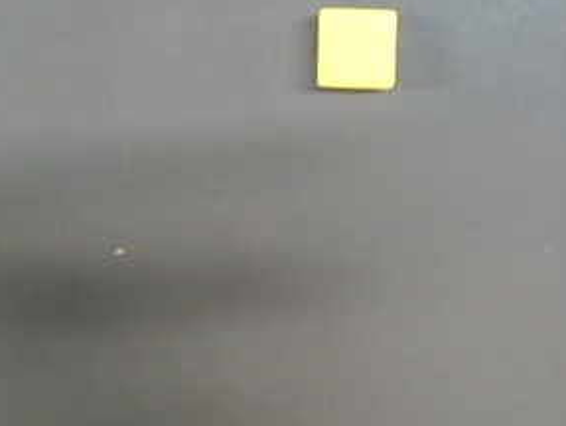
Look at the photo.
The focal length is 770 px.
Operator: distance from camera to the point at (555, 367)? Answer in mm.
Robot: roughly 553 millimetres
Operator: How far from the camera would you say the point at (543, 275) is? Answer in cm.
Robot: roughly 54.0 centimetres
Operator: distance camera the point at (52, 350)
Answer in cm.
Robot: roughly 58.8 centimetres
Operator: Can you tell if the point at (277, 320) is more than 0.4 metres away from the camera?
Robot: yes
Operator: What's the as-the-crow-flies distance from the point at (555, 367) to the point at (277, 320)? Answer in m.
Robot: roughly 0.209 metres
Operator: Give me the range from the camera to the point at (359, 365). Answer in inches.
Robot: roughly 22.3 inches
